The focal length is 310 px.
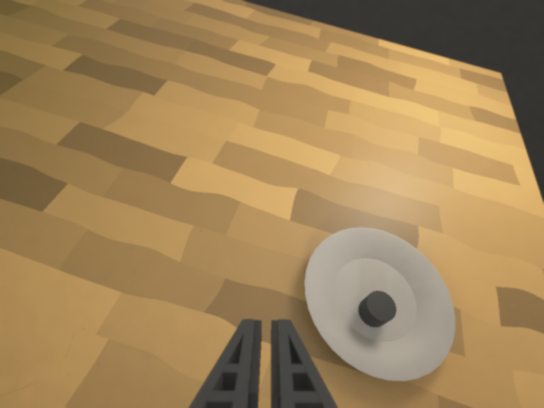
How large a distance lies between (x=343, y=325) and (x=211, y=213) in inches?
7.87

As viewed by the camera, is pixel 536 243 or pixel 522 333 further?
pixel 536 243

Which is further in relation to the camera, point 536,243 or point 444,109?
point 444,109

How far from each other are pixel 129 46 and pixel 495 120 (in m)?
0.71

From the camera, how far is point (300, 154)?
18.49 inches

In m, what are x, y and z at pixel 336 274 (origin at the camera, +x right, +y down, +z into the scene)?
(0.074, 0.081, 0.356)

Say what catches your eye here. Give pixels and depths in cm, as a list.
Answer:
- cap (376, 308): 31.4 cm
- plate (394, 274): 36.8 cm

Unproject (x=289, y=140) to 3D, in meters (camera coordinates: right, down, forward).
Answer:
(0.027, -0.099, 0.484)

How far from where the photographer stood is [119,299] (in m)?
0.31

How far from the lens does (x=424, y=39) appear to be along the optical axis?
2410 millimetres

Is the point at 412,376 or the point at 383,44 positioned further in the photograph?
the point at 383,44

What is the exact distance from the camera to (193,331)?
304 mm

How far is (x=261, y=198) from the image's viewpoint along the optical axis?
0.41 meters

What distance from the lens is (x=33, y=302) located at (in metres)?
0.30

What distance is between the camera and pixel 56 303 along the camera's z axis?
0.30 metres

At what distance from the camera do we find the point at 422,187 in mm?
465

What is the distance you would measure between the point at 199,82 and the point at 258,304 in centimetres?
39.8

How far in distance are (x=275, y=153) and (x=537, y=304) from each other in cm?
38.5
